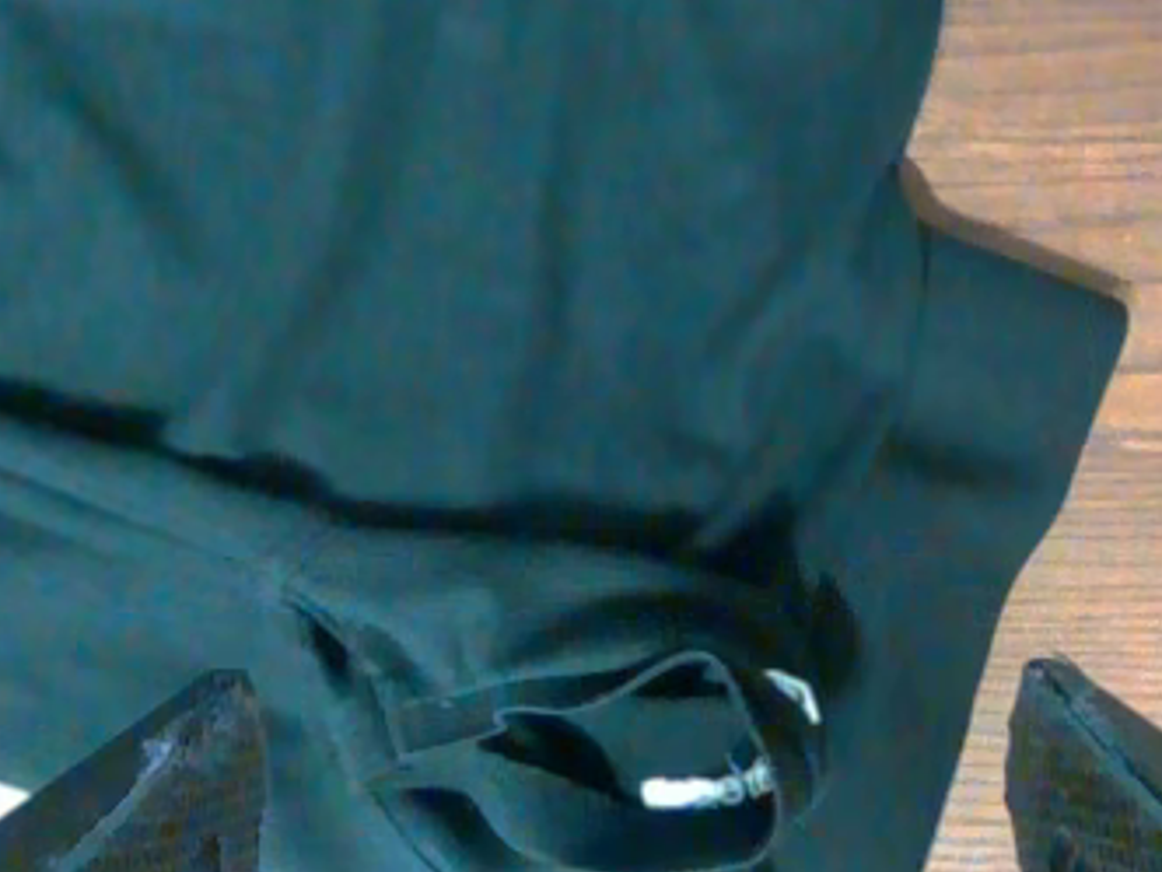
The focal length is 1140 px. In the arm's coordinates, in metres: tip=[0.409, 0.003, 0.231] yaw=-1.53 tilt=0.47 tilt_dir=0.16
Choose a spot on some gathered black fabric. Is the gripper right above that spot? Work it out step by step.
Gathered black fabric: at (236, 264)
Spot straight below the gripper: (677, 495)
Gap right in the picture ~ -0.134 m
Gap up in the picture ~ 0.068 m
Picture right, in the arm's axes = (cos(yaw), sin(yaw)) = (cos(-1.53), sin(-1.53)) = (0.041, -0.999)
Picture up, in the arm's axes = (-sin(yaw), cos(yaw)) = (0.999, 0.041)
Move = gap right * picture right + gap up * picture up = -0.134 * (0.041, -0.999) + 0.068 * (0.999, 0.041) = (0.062, 0.137) m
Target = tip + move = (0.409, 0.003) + (0.062, 0.137) = (0.471, 0.140) m
Length of the move = sqrt(0.062**2 + 0.137**2) = 0.150 m
Lined up (within 0.02 m)? 0.150 >= 0.02, so no
